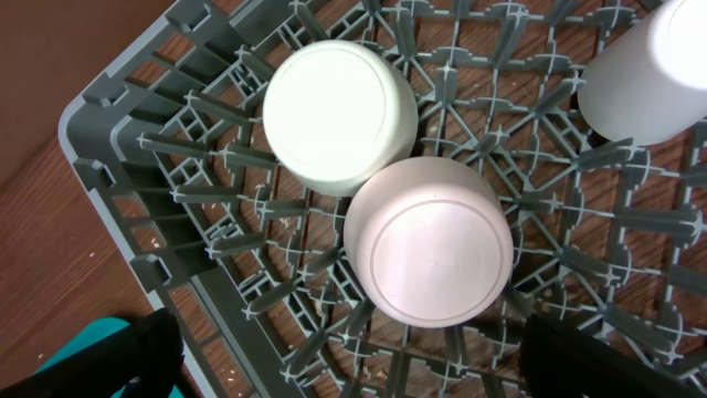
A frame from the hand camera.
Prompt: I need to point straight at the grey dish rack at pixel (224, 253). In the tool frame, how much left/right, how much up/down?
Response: 4.0 inches left, then 3.4 inches down.

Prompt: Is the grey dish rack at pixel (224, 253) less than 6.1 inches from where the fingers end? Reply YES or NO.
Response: NO.

